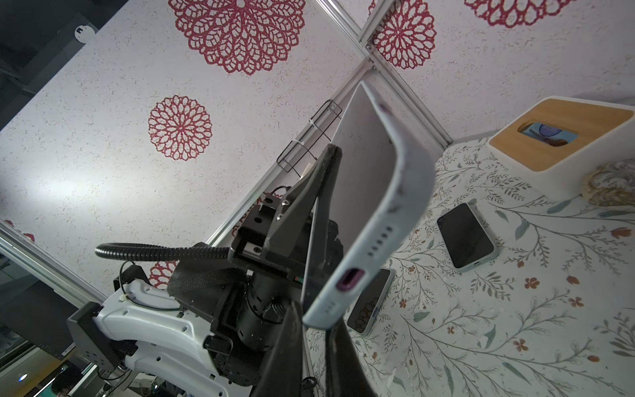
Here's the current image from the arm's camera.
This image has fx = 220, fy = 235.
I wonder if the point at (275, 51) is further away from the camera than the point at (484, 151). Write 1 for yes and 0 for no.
1
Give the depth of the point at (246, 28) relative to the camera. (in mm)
Its depth is about 653 mm.
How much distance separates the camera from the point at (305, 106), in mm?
697 mm.
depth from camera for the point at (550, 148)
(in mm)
The point at (550, 148) sits about 344 mm away.
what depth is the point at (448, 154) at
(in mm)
Looks like 688 mm.
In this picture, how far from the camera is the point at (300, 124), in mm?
I'd say 698 mm.
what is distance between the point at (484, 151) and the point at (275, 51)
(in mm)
About 637 mm apart.
